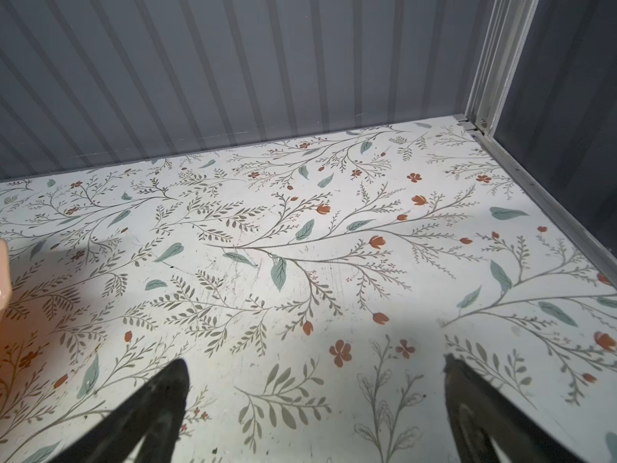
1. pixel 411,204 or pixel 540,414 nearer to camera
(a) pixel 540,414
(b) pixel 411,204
(a) pixel 540,414
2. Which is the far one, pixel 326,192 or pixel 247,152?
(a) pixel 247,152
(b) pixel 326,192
(a) pixel 247,152
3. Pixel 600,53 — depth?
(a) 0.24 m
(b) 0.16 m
(a) 0.24 m
